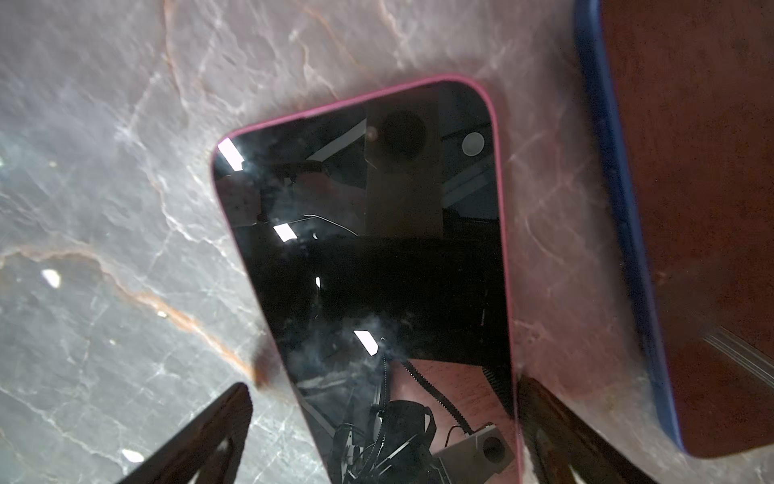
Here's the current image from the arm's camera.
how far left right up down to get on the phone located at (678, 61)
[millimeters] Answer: 61 to the right, 94 up
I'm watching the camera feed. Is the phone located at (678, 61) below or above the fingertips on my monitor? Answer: above
